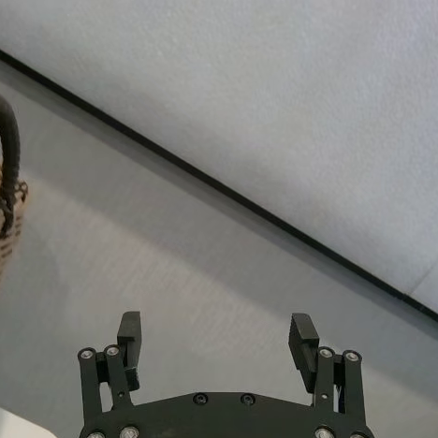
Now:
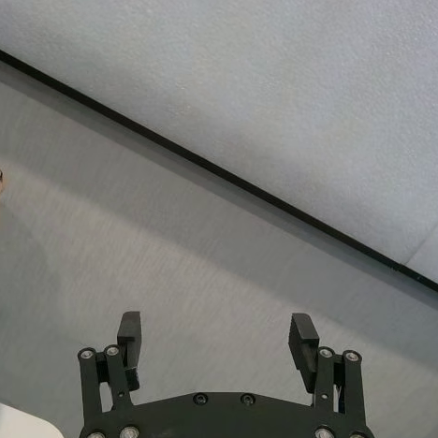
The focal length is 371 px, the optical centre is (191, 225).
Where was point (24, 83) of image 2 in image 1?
[50, 100]
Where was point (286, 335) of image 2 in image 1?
[288, 357]
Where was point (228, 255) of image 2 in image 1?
[236, 275]
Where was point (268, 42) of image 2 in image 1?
[286, 75]
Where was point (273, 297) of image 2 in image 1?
[278, 319]
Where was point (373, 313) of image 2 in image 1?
[376, 340]
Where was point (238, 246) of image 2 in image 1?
[245, 267]
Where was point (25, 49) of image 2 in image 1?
[54, 68]
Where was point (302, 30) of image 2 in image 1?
[320, 65]
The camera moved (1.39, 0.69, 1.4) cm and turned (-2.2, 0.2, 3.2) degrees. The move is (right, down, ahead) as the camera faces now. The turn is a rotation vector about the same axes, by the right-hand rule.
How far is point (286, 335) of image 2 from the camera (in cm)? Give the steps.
Match in image 1: (288, 357)
Lens distortion: small
Corrected for the turn = (288, 357) rotated by (2.2, -0.2, -3.2) degrees = (292, 336)
Disparity in x = 292 − 286 = 6 px, too small to triangulate
Estimated depth ≈ 60.7 cm
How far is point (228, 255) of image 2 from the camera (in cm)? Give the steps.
Match in image 1: (236, 275)
Lens distortion: small
Corrected for the turn = (236, 275) rotated by (2.2, -0.2, -3.2) degrees = (237, 258)
Disparity in x = 237 − 228 = 9 px, too small to triangulate
Estimated depth ≈ 55.5 cm
